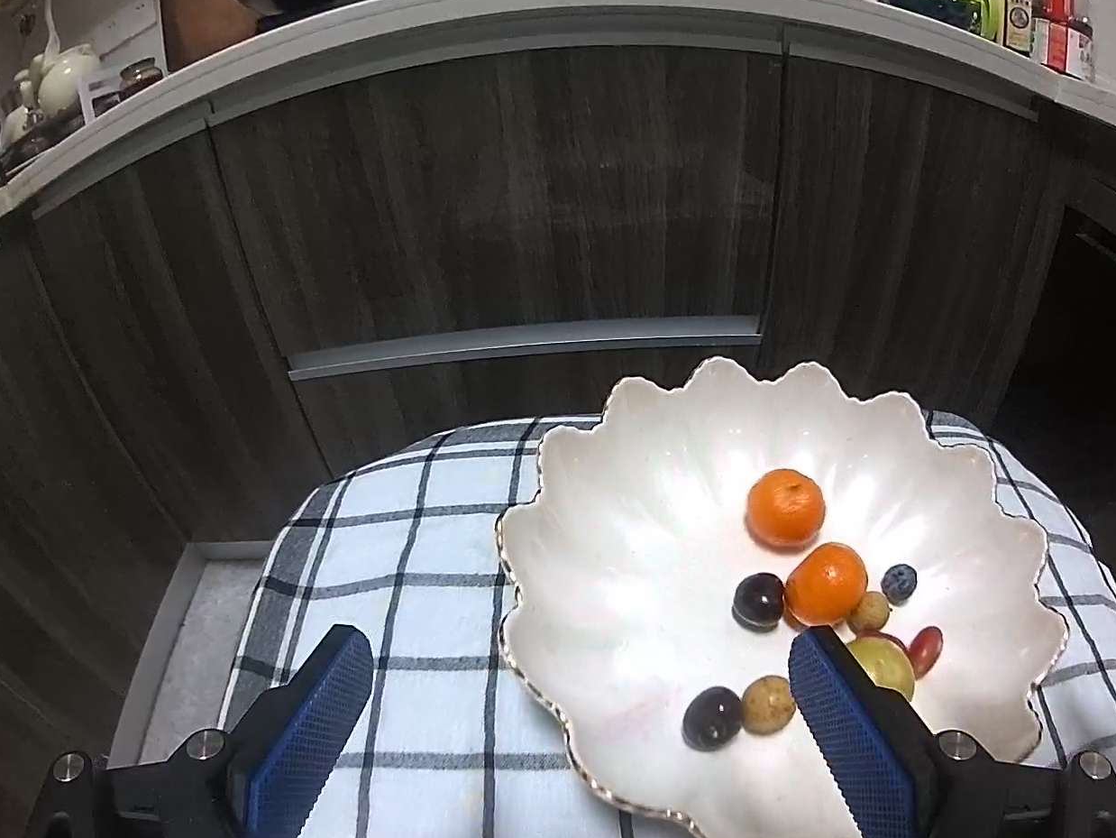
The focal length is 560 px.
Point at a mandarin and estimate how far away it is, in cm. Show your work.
Position in the image: (784, 501)
Endpoints: (785, 468), (785, 548)
Apparent size = 548 - 468 = 80 px
Physical size: about 4.4 cm
Depth = focal length * physical size / apparent size = 560 * 4.4 / 80 = 30.8 cm
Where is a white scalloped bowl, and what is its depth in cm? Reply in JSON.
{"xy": [629, 555], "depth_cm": 30.2}
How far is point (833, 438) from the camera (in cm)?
32.2
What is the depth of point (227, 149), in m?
0.412
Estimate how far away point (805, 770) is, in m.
0.211
